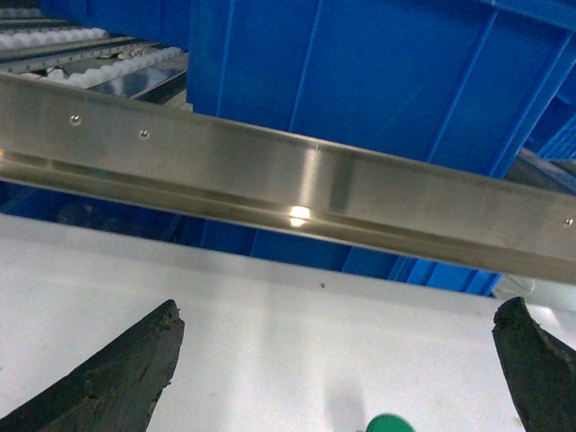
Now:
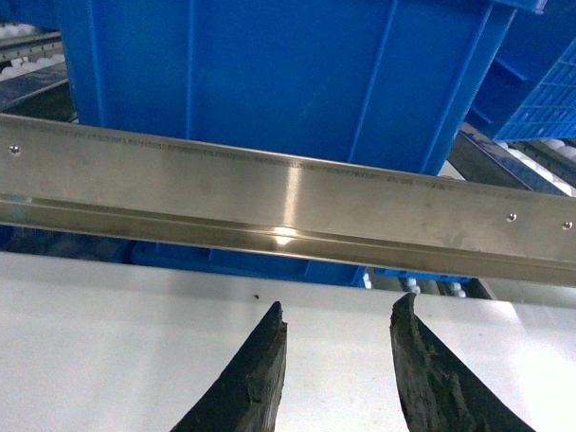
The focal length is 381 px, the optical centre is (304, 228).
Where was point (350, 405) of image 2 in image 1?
[413, 386]
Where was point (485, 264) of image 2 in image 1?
[537, 266]
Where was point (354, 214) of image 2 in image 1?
[429, 211]
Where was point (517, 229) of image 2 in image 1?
[571, 234]
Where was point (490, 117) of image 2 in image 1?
[532, 137]
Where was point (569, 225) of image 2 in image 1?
out of view
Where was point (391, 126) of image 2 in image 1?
[468, 135]
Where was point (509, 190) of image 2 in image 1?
[568, 198]
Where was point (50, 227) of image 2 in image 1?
[158, 207]
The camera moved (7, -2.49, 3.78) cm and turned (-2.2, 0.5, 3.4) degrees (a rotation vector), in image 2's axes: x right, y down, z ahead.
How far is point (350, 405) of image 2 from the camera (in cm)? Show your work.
In image 1: (413, 386)
Lens distortion: small
Corrected for the turn = (413, 386) rotated by (2.2, -0.5, -3.4) degrees = (416, 362)
Disparity in x = 416 - 350 = 66 px
Pixels from centre = 416 - 304 = 112 px
Depth = (focal length * move right - pixels from centre * move ahead) / disparity = (381 * 7 - 112 * 3.78) / 66 = (2667 - 423.36) / 66 = 2243.64 / 66 = 34.0 cm
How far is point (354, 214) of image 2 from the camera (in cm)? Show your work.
In image 1: (429, 211)
Lens distortion: small
Corrected for the turn = (429, 211) rotated by (2.2, -0.5, -3.4) degrees = (424, 189)
Disparity in x = 424 - 354 = 70 px
Pixels from centre = 424 - 304 = 120 px
Depth = (focal length * move right - pixels from centre * move ahead) / disparity = (381 * 7 - 120 * 3.78) / 70 = (2667 - 453.6) / 70 = 2213.4 / 70 = 31.6 cm
